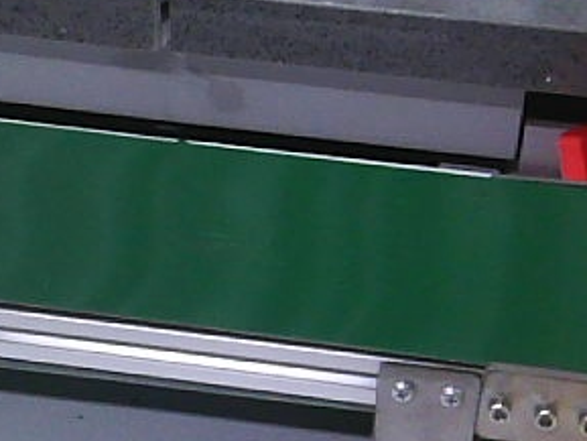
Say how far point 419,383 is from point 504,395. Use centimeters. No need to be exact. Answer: about 3 cm
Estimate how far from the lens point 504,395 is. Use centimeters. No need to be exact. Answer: about 31 cm
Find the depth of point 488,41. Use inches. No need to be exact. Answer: about 23 in
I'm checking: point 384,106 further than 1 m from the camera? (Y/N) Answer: N
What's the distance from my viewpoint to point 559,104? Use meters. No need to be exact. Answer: about 0.60 m
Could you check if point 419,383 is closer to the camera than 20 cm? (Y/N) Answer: N
